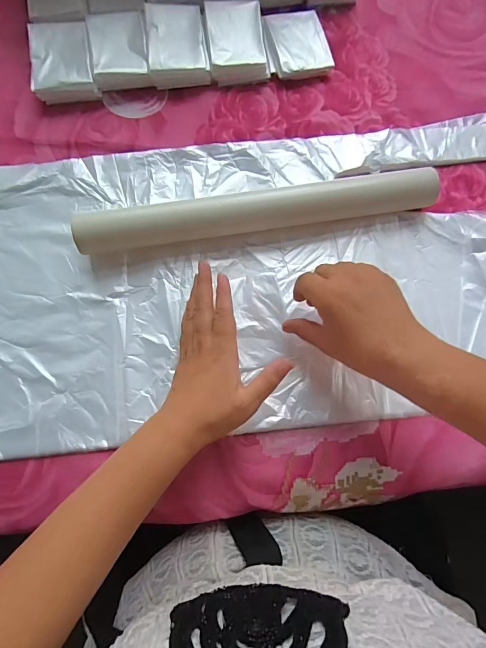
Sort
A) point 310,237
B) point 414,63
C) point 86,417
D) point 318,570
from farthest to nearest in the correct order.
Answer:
point 414,63, point 310,237, point 86,417, point 318,570

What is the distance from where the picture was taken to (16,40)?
0.437m

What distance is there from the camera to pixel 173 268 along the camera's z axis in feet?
1.229

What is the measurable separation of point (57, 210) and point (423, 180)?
14.79 inches

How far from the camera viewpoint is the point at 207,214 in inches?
15.01

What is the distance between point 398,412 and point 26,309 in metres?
0.374

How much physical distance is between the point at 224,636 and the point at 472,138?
1.660 ft

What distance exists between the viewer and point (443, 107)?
1.382 ft

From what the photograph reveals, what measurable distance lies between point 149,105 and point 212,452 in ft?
1.265

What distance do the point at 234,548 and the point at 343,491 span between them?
0.112 m

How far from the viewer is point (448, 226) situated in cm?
38.3

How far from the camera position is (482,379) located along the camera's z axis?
0.247 metres

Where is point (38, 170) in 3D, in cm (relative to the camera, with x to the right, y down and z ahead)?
(-21.7, -16.2, 38.9)

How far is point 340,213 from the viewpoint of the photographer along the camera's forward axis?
38.8 cm

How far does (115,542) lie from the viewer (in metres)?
0.266

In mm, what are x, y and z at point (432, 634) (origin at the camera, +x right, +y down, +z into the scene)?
(110, 181, 214)

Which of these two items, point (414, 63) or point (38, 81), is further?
point (414, 63)

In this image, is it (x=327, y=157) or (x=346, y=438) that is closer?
(x=346, y=438)

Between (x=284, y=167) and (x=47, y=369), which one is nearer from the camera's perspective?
(x=47, y=369)

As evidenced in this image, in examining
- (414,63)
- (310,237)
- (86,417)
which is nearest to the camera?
(86,417)

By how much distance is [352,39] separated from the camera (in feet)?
1.446

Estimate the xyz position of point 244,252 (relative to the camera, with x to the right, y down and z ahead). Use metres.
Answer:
(0.002, -0.074, 0.383)

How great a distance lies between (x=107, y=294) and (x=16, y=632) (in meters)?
0.262
